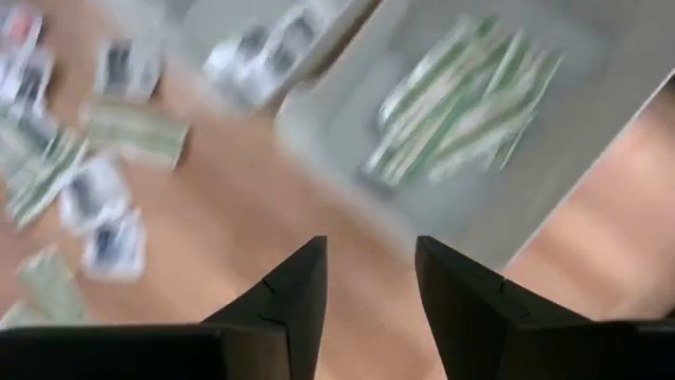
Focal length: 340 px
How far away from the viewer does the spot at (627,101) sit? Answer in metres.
Approximately 0.162 metres
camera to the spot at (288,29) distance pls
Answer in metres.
Approximately 0.249 metres
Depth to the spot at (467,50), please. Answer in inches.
Approximately 9.0 inches
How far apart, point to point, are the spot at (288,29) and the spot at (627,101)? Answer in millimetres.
Approximately 210 millimetres
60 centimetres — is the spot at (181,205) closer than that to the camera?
Yes
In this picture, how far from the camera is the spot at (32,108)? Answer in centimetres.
Approximately 27.8 centimetres
